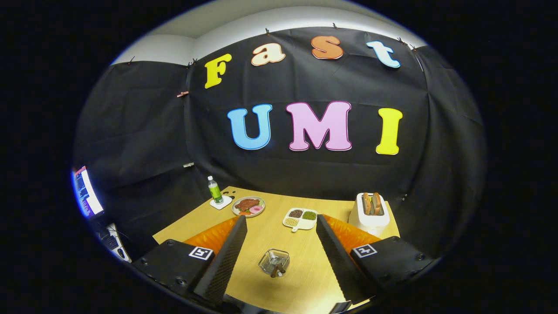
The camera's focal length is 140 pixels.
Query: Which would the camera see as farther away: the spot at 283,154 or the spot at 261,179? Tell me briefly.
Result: Looks like the spot at 261,179.
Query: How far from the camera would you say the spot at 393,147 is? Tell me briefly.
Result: About 24.0in.
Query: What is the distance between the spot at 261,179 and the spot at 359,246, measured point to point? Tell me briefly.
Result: Approximately 36.9in.
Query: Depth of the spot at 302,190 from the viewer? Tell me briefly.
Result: Maybe 35.5in.
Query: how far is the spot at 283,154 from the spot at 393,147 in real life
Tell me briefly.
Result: Roughly 25.9in in a straight line.
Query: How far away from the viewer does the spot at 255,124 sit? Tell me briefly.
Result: Somewhere near 33.1in.
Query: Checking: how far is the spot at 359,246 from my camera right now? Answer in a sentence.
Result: The camera is 3.0in from the spot at 359,246.
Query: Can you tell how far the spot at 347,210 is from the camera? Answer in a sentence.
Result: The depth is 26.0in.
